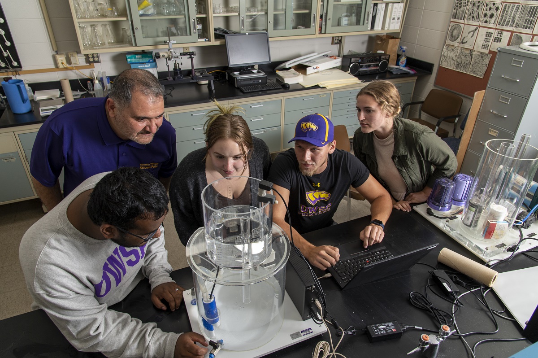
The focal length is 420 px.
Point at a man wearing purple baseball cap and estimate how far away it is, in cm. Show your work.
Location: (322, 188)
Endpoints: (299, 120), (339, 256)
Span in pixels = sqrt((339 - 299)^2 + (256 - 120)^2) = 142 px
Real span ≈ 64.4 cm
Depth = focal length * real span / span in pixels = 420 * 64.4 / 142 = 190.5 cm
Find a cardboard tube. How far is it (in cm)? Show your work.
Location: (468, 267)
Endpoints: (439, 253), (495, 279)
Span in pixels = sqrt((495 - 439)^2 + (279 - 253)^2) = 62 px
Real span ≈ 24.1 cm
Depth = focal length * real span / span in pixels = 420 * 24.1 / 62 = 163.3 cm
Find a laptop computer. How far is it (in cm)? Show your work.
Location: (393, 242)
Endpoints: (306, 239), (436, 241)
Span in pixels = sqrt((436 - 306)^2 + (241 - 239)^2) = 130 px
Real span ≈ 51.8 cm
Depth = focal length * real span / span in pixels = 420 * 51.8 / 130 = 167.4 cm
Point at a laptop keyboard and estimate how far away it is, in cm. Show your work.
Location: (359, 263)
Endpoints: (336, 272), (389, 251)
Span in pixels = sqrt((389 - 336)^2 + (272 - 251)^2) = 57 px
Real span ≈ 21.5 cm
Depth = focal length * real span / span in pixels = 420 * 21.5 / 57 = 158.4 cm
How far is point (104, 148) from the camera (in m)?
1.892
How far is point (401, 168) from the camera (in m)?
2.169
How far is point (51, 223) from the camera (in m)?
1.310
